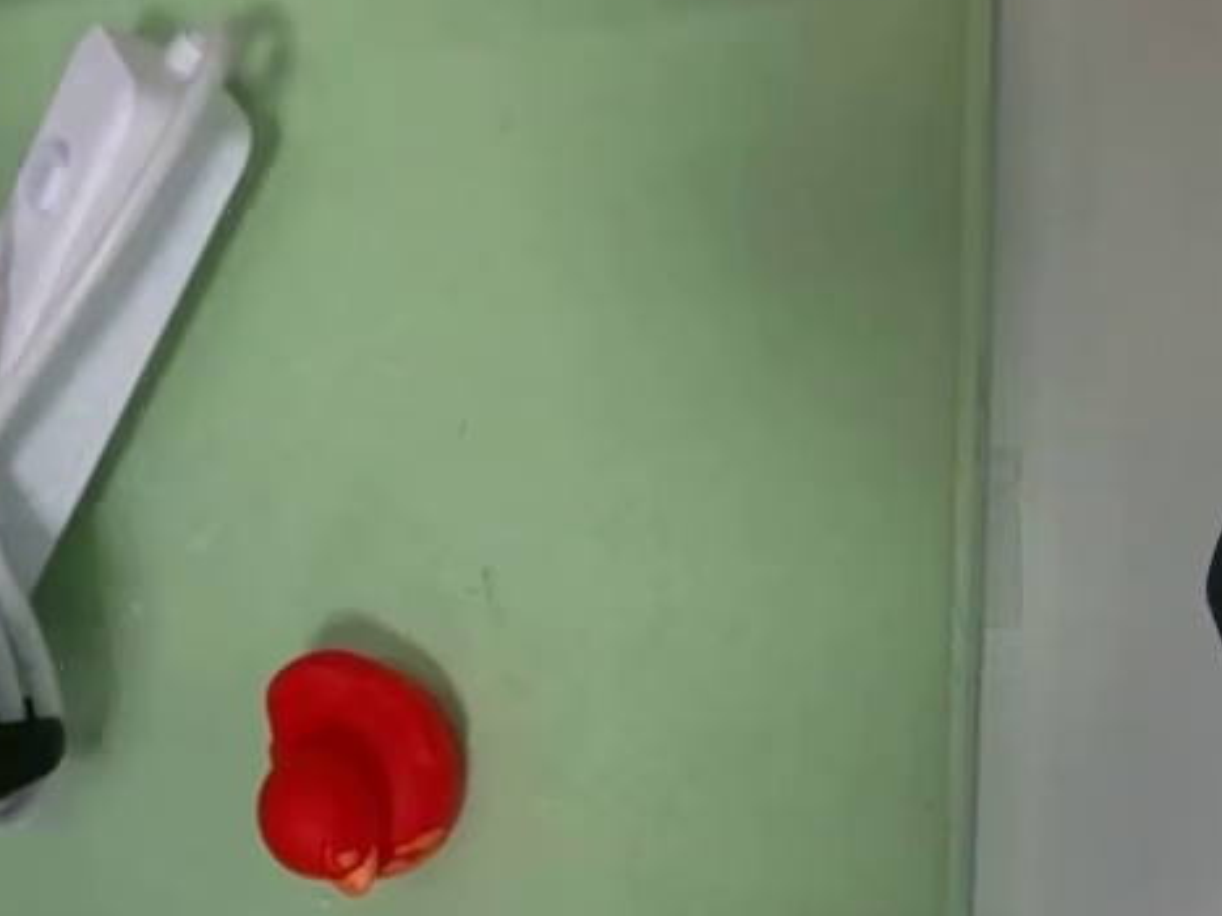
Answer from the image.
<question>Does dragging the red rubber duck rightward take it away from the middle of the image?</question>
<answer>no</answer>
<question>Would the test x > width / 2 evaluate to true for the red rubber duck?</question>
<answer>no</answer>
